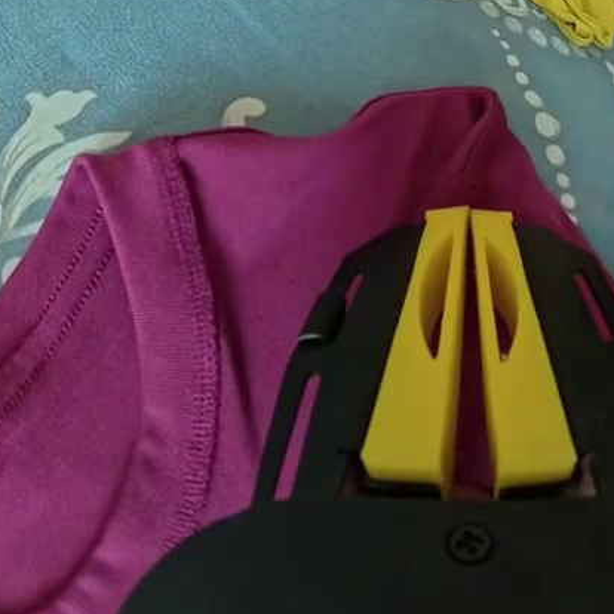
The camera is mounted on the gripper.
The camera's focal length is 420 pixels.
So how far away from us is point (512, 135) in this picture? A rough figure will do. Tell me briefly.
The range from the camera to point (512, 135) is 25 cm.
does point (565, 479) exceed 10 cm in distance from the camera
no
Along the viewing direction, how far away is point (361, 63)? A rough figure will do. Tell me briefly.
The range from the camera to point (361, 63) is 25 cm.
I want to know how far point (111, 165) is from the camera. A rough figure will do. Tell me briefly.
The distance from the camera to point (111, 165) is 18 cm.
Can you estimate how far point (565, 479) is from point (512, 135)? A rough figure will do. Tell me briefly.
The real-world distance between point (512, 135) and point (565, 479) is approximately 26 cm.
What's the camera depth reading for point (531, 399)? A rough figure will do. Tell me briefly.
From the lens, point (531, 399) is about 7 cm away.
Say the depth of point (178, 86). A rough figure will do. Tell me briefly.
The depth of point (178, 86) is 22 cm.
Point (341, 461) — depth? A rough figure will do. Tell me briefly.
The distance from the camera to point (341, 461) is 7 cm.
